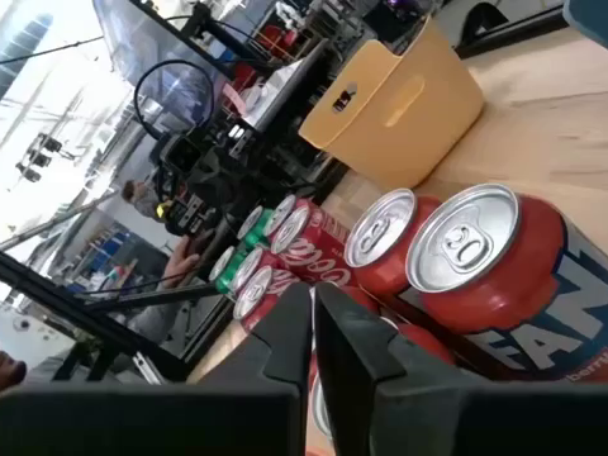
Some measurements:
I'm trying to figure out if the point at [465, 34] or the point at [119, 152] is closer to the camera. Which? point at [465, 34]
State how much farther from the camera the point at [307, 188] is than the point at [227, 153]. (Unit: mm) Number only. 206
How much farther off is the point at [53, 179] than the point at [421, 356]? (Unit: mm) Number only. 3591
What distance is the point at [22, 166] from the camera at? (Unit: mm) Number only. 3543
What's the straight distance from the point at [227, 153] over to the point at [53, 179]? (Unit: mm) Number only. 3804
